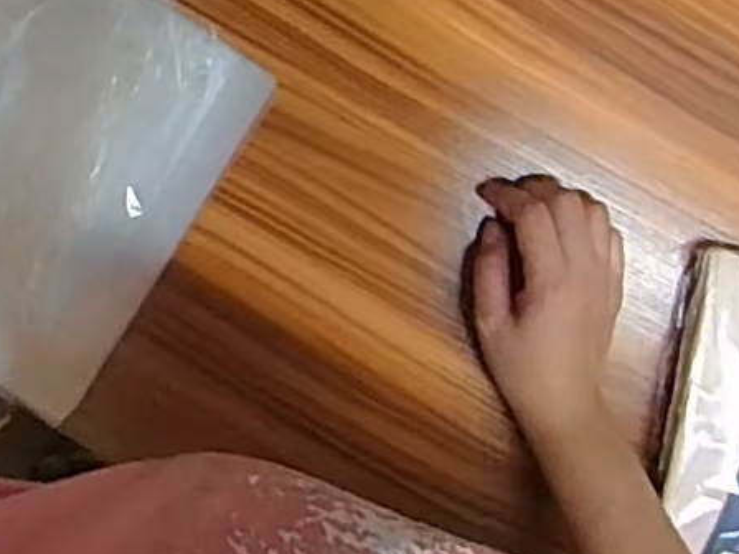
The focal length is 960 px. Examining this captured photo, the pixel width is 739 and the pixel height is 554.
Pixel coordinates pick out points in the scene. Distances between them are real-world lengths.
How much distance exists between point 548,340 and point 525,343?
0.012 meters

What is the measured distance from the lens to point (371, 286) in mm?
545

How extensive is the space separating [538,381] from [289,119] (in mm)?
194

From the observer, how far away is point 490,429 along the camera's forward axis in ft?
1.784

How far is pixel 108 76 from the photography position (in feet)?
1.617

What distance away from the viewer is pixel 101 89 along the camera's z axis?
49.4cm

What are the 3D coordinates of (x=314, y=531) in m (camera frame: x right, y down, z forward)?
(-0.018, 0.080, 0.311)

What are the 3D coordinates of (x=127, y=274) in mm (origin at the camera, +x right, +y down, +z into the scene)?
(-137, -2, 539)

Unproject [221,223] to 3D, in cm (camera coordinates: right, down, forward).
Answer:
(-8.4, -3.1, 53.7)

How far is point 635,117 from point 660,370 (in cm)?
14.1

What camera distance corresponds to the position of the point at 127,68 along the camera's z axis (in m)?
0.494

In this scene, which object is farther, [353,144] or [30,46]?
[353,144]

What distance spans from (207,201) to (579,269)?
20.7 cm

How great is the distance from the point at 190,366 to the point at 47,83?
178 mm

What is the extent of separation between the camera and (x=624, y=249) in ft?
1.758

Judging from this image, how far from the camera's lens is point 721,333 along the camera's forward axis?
0.521 m

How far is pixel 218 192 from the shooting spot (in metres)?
0.534

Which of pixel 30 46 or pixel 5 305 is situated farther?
pixel 5 305

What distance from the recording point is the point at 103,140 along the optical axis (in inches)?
19.95

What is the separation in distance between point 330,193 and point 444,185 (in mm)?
64
